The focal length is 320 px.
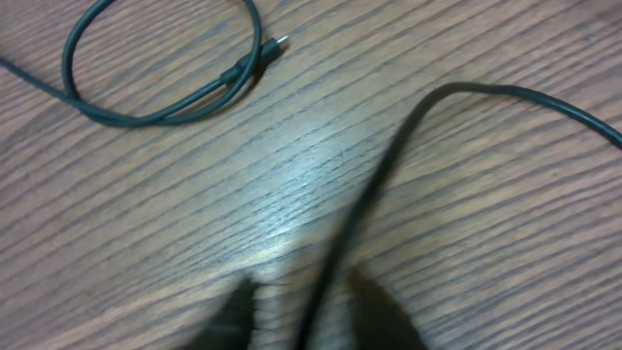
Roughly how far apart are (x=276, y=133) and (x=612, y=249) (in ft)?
0.564

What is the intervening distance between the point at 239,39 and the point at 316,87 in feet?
0.170

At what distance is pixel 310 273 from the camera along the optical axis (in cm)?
15.8

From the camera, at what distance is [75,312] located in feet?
0.537

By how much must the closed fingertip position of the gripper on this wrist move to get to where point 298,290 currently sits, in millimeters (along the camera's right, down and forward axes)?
(-4, 23, 62)

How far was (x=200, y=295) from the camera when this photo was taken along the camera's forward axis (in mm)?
160

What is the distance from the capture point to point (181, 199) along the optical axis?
166 millimetres

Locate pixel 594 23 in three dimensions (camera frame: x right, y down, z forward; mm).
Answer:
(147, -77, 161)

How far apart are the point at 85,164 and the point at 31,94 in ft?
0.180

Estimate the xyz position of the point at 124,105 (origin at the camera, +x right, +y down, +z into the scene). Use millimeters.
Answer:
(-102, -38, 175)

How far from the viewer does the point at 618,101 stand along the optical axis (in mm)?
156

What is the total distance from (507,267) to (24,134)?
268 millimetres

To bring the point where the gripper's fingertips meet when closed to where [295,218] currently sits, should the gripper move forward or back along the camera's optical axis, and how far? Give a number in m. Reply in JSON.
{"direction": "forward", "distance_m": 0.066}

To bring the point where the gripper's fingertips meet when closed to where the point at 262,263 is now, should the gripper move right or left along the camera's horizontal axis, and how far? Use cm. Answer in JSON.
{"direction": "left", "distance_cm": 2.3}

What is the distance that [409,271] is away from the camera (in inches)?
6.07

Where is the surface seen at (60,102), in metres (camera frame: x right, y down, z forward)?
(-0.141, -0.040, 0.178)

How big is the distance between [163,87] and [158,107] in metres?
0.011

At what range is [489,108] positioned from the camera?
0.525ft

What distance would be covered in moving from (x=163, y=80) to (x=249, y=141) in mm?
61

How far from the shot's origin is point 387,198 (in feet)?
0.521

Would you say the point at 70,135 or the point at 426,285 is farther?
the point at 70,135

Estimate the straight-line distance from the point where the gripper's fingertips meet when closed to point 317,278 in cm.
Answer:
6.5

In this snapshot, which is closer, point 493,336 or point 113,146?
point 493,336

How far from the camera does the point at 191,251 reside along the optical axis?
0.535 ft
